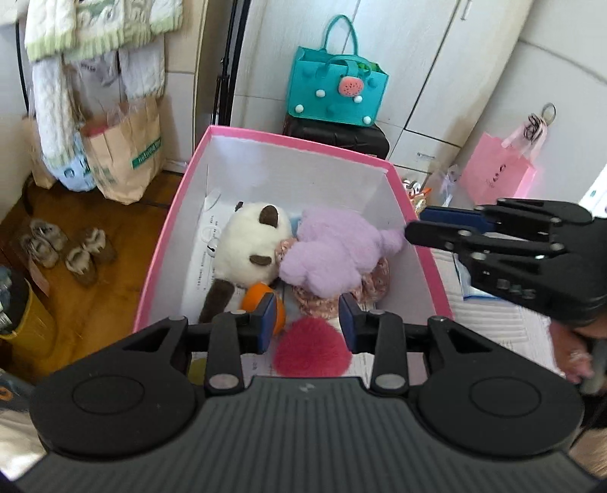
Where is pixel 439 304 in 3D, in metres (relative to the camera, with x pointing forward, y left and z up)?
(0.195, -0.102, -0.054)

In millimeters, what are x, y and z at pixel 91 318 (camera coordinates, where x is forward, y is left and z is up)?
(751, 752, -298)

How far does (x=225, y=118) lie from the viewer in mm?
994

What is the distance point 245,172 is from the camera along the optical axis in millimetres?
303

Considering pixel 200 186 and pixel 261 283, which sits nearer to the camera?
pixel 261 283

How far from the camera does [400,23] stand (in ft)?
2.45

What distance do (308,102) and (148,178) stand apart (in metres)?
0.66

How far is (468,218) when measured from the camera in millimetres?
189

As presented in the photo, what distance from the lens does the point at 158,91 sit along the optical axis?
907 millimetres

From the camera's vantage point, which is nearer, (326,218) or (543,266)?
(543,266)

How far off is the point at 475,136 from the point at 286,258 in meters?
1.25

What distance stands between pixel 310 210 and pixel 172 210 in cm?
12.6

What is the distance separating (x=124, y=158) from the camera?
80.4cm

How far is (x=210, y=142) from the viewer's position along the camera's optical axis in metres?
0.27

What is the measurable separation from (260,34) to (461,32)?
0.75 m

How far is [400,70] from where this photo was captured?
35.06 inches

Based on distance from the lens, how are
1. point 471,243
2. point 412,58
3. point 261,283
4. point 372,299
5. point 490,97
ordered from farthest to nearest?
point 490,97
point 412,58
point 372,299
point 261,283
point 471,243
